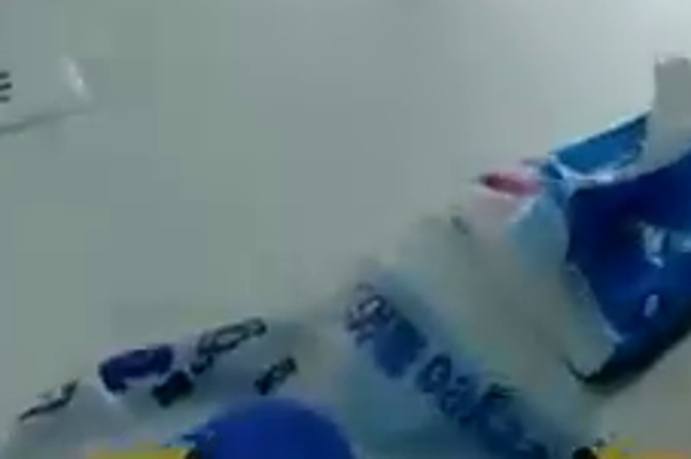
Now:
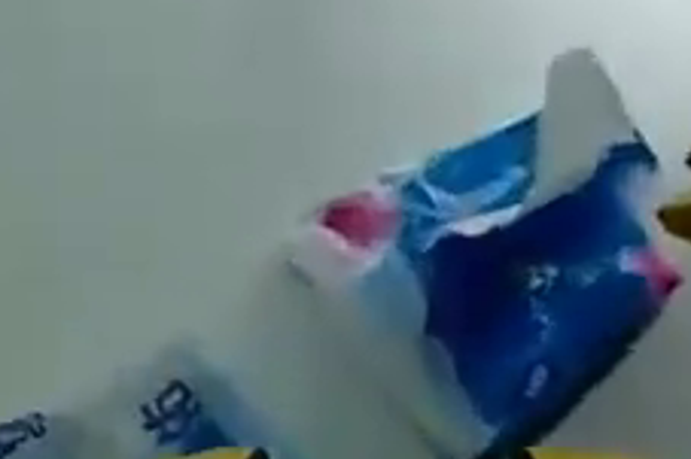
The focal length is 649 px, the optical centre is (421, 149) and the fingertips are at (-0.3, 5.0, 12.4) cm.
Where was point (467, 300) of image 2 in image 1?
[598, 238]
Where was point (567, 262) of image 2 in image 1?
[671, 227]
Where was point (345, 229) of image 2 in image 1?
[503, 185]
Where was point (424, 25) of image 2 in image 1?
[547, 39]
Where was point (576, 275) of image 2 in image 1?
[679, 239]
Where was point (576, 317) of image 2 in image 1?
[681, 268]
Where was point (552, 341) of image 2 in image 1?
[664, 278]
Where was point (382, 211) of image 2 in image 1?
[528, 181]
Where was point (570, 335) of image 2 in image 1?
[677, 278]
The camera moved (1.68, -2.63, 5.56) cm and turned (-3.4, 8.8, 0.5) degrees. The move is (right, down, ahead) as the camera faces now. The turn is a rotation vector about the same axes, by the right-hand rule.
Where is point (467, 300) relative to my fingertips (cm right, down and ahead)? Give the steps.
In image 1: (598, 238)
Lens distortion: small
Corrected for the turn = (598, 238) rotated by (3.4, -8.8, -0.5) degrees = (494, 196)
Disparity in y = 196 − 300 = -104 px
Pixels from centre = 196 − 149 = 47 px
Depth = (focal length × move down − pixels from centre × move ahead) / disparity = (649 × (-2.63) − 47 × 5.56) / (-104) = (-1706.87 − 261.32) / (-104) = -1968.19 / (-104) = 18.9 cm
Right of the camera = (x − centre x) × depth / focal length = (467 − 421) × 18.9 / 649 = 1.3 cm
Down from the camera = (y − centre y) × depth / focal length = (300 − 149) × 18.9 / 649 = 4.4 cm
Offset = (right, down, depth) − fingertips = (1.3, 4.4, 18.9) − (-0.3, 5.0, 12.4) = (1.6, -0.6, 6.5) cm
Between the fingers? no
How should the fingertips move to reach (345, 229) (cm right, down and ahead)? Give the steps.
In image 1: (503, 185)
Lens distortion: small
Corrected for the turn = (503, 185) rotated by (3.4, -8.8, -0.5) degrees = (403, 146)
Disparity in y = 146 − 229 = -83 px
Pixels from centre = 146 − 149 = -3 px
Depth = (focal length × move down − pixels from centre × move ahead) / disparity = (649 × (-2.63) − (-3) × 5.56) / (-83) = (-1706.87 − (-16.68)) / (-83) = -1690.19 / (-83) = 20.4 cm
Right of the camera = (x − centre x) × depth / focal length = (345 − 421) × 20.4 / 649 = -2.4 cm
Down from the camera = (y − centre y) × depth / focal length = (229 − 149) × 20.4 / 649 = 2.5 cm
Offset = (right, down, depth) − fingertips = (-2.4, 2.5, 20.4) − (-0.3, 5.0, 12.4) = (-2.1, -2.5, 8.0) cm
Between the fingers? no
